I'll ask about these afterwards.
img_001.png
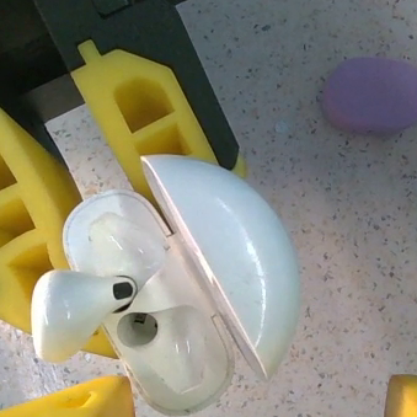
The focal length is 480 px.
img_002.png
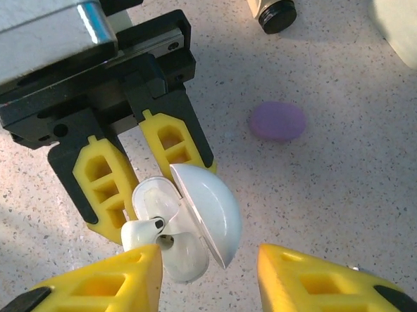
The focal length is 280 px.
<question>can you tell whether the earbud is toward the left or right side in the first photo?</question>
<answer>left</answer>
